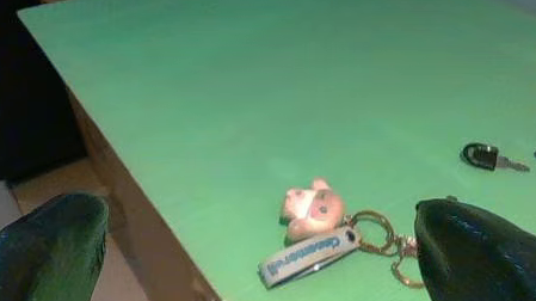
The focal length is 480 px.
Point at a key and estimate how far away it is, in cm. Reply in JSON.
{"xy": [485, 157], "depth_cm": 33.2}
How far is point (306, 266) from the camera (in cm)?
26.3
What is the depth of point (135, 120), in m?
0.38
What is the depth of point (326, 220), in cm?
27.5
